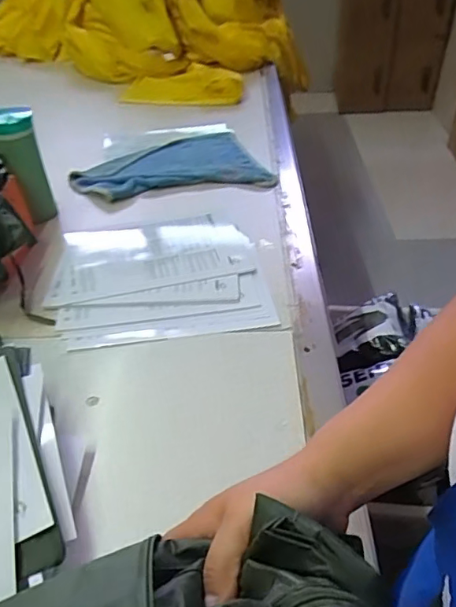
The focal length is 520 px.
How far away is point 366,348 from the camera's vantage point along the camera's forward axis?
118.3 centimetres

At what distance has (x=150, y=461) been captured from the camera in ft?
1.788

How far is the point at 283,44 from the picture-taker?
7.268ft

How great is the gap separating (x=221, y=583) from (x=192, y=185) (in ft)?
2.854

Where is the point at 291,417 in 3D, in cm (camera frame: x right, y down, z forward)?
(7.1, 13.0, 58.1)

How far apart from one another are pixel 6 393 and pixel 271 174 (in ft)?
2.453

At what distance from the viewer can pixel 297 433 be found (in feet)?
1.865

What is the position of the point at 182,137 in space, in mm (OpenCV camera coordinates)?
(-109, -394, 1247)

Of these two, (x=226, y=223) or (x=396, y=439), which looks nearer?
(x=396, y=439)

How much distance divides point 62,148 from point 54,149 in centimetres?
1.7

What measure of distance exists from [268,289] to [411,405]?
0.452 metres

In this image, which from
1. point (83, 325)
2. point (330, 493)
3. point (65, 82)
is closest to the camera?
point (330, 493)

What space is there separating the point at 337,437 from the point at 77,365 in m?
0.421

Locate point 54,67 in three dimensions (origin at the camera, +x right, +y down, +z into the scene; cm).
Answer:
(-54.3, -73.9, 163.7)

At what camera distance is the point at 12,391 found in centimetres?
52.4

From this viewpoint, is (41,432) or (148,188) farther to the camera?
(148,188)

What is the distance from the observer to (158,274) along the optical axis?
0.788 m

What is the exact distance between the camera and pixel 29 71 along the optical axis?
169.0 cm

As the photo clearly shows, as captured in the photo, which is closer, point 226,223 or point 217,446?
point 217,446

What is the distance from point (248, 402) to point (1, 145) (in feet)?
1.909

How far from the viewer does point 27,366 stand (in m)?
0.565

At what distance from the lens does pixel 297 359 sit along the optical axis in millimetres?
652

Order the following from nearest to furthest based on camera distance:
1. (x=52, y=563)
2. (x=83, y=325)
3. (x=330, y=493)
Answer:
(x=330, y=493) → (x=52, y=563) → (x=83, y=325)
